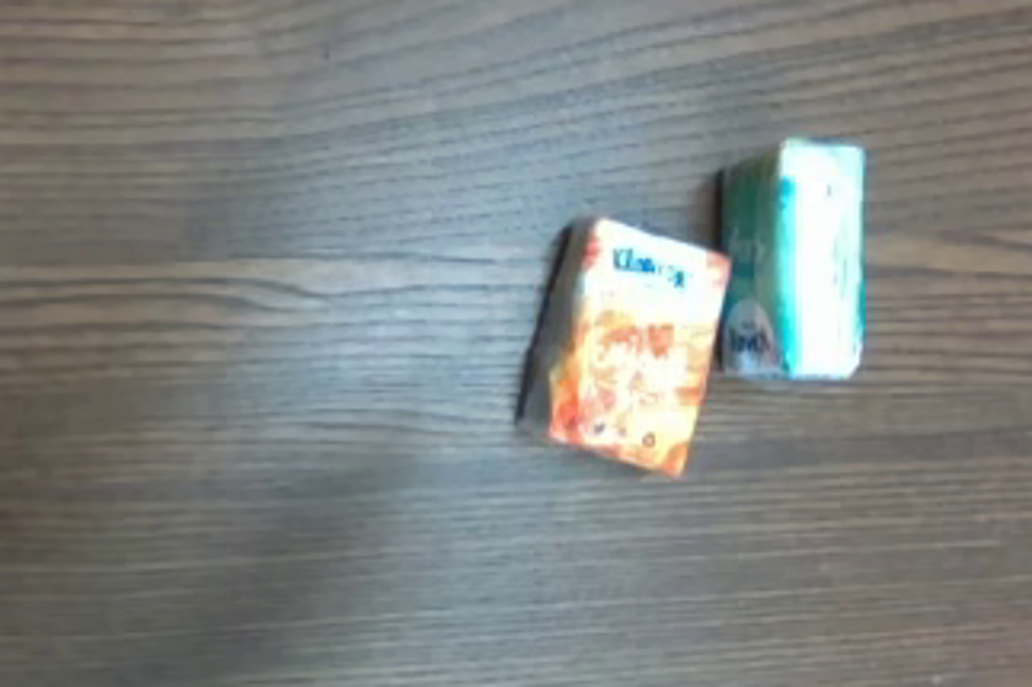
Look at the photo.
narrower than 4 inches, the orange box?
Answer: yes
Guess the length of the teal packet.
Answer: My estimate is 2.9 inches.
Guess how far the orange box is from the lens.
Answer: The orange box sits about 13.2 inches away.
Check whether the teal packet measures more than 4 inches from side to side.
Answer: no
